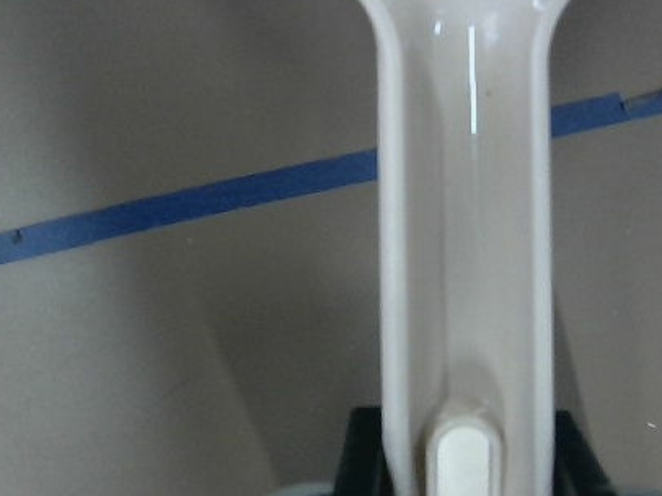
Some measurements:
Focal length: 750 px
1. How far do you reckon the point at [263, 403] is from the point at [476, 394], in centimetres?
12.6 cm.
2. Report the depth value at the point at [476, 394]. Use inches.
5.6 in.
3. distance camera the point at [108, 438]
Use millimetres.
258 mm.
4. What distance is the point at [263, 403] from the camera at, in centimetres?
25.6 cm.
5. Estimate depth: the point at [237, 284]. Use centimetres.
24.5 cm.
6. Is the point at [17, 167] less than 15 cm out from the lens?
No.
